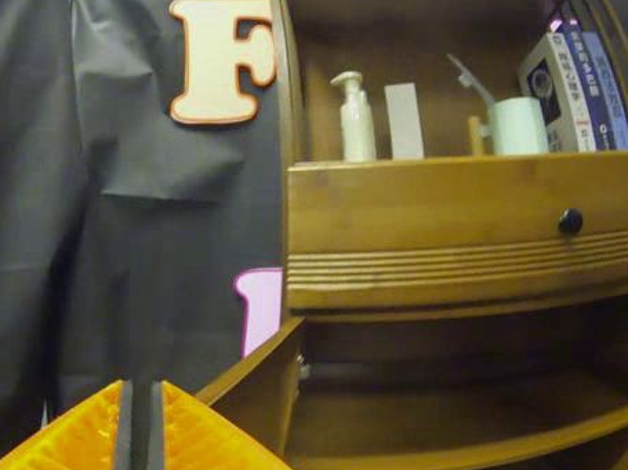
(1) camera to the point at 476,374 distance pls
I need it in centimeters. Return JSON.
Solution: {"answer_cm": 66.9}
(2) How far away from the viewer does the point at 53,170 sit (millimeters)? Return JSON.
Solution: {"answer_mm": 548}
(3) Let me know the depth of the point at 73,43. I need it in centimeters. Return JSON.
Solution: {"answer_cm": 68.4}
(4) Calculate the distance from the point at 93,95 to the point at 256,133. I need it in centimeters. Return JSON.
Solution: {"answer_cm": 30.4}
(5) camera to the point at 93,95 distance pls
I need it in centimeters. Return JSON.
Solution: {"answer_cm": 66.6}
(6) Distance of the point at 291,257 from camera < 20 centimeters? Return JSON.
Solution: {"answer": false}
